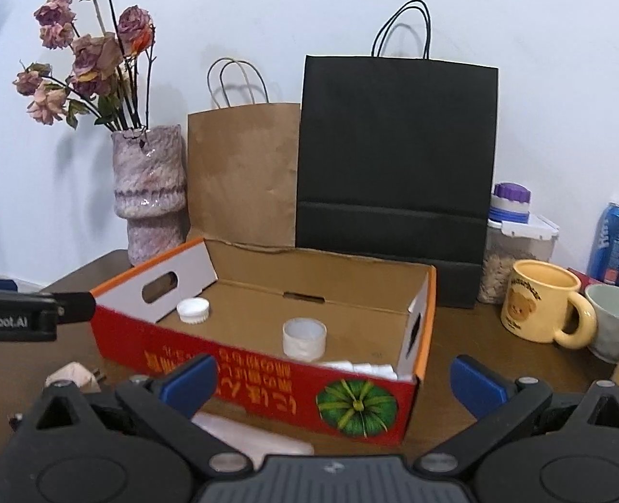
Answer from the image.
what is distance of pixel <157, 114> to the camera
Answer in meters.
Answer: I'd say 0.615 meters.
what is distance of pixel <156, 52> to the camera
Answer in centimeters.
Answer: Maybe 57.7 centimeters.
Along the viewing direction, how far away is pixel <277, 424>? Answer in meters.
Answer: 0.264 meters from the camera.
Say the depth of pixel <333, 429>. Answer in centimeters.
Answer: Approximately 24.8 centimeters.
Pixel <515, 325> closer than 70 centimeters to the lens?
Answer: Yes.
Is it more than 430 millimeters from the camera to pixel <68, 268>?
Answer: Yes.
